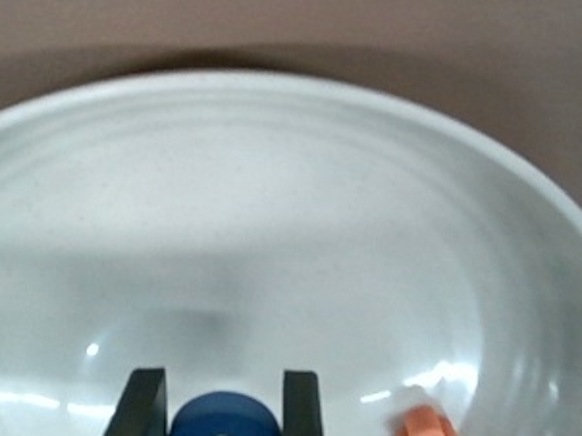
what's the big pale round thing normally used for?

Holding or serving food

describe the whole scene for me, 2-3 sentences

A large, shiny, pale dish with a rounded rim sits on a brownish surface and fills most of the view. Two dark gripper fingers come in from the bottom edge with a blue rounded object between them. A small orange object is partly visible in the dish at the lower right, and bright reflections show on the glossy surface.

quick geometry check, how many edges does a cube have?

A cube has 12 edges.

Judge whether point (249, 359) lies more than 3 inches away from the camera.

Yes

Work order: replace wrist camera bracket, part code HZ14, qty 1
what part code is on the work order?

The part code is HZ14.

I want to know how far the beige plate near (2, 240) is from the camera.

Somewhere near 6.4 inches.

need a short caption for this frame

Gripper with blue object over a pale dish

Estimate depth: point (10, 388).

Roughly 7.4 inches.

